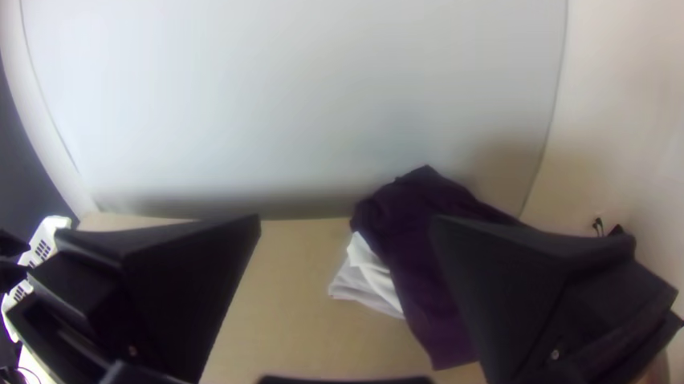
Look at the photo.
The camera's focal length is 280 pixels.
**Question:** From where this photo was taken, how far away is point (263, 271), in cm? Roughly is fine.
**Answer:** roughly 48 cm

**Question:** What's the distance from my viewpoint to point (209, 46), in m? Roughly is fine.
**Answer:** roughly 0.50 m

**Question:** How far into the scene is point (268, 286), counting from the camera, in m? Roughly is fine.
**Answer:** roughly 0.46 m

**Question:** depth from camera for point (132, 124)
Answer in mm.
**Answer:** roughly 644 mm

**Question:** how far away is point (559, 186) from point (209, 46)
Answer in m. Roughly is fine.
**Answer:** roughly 1.00 m

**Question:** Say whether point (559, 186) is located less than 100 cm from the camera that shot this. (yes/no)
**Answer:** yes

